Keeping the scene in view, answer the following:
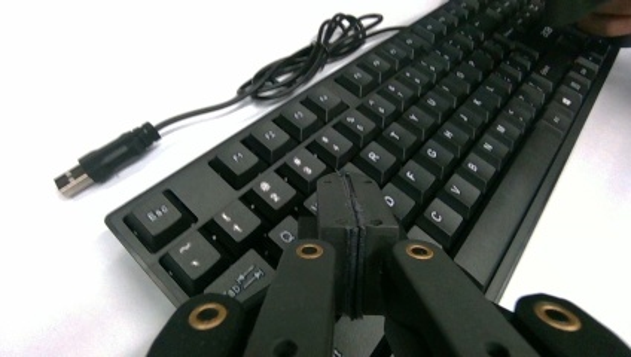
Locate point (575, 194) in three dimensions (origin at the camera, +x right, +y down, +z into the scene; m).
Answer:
(0.145, 0.009, 0.179)

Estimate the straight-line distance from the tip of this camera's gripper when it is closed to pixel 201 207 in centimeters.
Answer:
5.5

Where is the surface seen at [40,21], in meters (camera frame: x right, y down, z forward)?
(-0.176, -0.101, 0.206)

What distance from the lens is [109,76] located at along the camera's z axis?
18.5 centimetres

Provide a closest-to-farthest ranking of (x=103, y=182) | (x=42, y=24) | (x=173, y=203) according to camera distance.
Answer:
(x=173, y=203), (x=103, y=182), (x=42, y=24)

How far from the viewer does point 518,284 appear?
141mm

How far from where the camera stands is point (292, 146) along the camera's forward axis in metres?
0.149

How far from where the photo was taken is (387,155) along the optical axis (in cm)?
15.1

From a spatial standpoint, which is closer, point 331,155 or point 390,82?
point 331,155

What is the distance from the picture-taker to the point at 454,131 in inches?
6.61

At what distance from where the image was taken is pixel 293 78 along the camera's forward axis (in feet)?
0.625

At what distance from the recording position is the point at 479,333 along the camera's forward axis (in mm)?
48

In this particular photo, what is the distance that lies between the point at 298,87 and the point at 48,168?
130 mm

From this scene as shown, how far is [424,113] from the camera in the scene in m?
0.171

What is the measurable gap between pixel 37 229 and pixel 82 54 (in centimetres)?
11.9

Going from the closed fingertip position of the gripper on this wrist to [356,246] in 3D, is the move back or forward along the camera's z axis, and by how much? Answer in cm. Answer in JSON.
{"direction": "back", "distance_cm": 3.4}

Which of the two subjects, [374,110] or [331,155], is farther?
[374,110]

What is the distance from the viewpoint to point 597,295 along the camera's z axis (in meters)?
0.144

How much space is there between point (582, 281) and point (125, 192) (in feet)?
0.693

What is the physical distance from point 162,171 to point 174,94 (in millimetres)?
55

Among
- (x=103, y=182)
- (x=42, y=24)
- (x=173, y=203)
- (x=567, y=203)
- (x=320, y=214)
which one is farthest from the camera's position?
(x=42, y=24)

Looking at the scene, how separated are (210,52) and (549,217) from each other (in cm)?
22.1

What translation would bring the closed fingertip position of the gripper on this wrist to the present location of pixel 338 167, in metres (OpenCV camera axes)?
(0.001, -0.013, 0.034)

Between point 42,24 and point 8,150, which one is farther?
point 42,24

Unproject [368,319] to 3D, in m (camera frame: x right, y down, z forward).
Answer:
(0.016, 0.042, 0.097)

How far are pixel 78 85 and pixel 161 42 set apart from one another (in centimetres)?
5.9

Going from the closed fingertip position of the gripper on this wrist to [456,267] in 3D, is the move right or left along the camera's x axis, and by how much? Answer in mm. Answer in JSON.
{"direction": "right", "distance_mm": 19}
